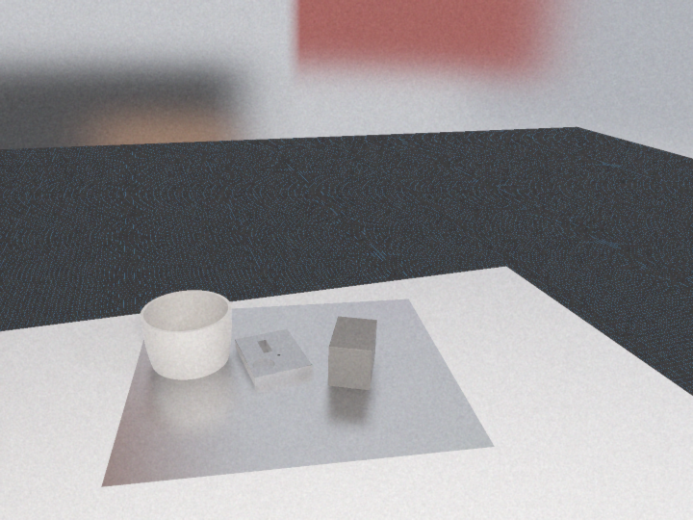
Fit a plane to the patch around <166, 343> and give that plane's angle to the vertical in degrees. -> 2°
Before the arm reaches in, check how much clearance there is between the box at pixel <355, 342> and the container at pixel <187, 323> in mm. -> 152 mm
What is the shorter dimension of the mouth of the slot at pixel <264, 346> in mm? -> 14 mm
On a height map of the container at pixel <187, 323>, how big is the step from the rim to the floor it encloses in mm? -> 79 mm
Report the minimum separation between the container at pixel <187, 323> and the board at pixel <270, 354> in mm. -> 10 mm
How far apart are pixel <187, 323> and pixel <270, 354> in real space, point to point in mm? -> 154 mm
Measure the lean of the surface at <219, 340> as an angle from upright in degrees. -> 3°
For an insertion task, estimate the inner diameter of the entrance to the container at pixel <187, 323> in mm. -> 120 mm
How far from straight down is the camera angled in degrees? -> 66°
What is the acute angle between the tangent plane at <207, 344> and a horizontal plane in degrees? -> 88°
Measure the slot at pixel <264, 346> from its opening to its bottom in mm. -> 14 mm
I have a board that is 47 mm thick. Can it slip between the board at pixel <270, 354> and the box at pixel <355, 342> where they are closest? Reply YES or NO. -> NO
